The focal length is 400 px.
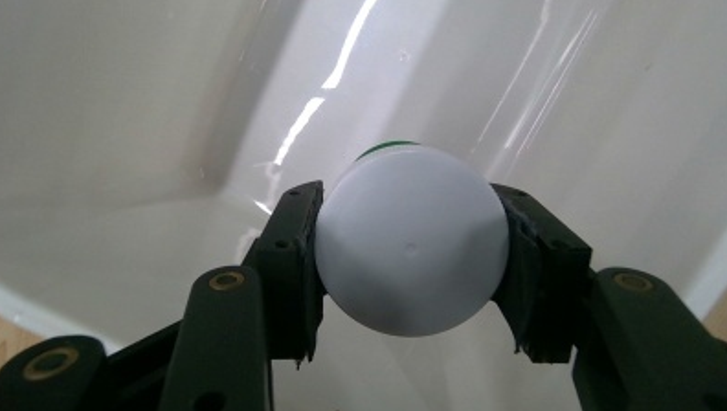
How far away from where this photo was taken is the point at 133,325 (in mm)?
109

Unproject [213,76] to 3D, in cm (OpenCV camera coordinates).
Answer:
(-7.6, -6.6, 20.3)

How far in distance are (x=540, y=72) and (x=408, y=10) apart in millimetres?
72

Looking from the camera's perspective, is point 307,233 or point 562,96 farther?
point 562,96

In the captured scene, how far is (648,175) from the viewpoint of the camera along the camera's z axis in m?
0.20

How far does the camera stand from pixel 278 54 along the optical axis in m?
0.20

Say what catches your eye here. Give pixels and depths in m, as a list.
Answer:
- round white cap (412,241): 0.086 m

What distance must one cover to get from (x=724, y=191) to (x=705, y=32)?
0.08 m

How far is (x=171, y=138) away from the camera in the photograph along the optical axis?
0.20m

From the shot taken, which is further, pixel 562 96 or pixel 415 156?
pixel 562 96

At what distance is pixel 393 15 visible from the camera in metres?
0.20

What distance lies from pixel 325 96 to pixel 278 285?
148 mm

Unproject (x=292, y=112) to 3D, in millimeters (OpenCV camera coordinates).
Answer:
(-37, -49, 210)

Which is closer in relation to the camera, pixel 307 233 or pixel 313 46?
pixel 307 233

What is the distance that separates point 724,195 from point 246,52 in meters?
0.26

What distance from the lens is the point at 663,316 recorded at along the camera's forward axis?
2.42 inches

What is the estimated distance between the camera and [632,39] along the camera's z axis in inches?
7.52

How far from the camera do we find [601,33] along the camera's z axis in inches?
7.55
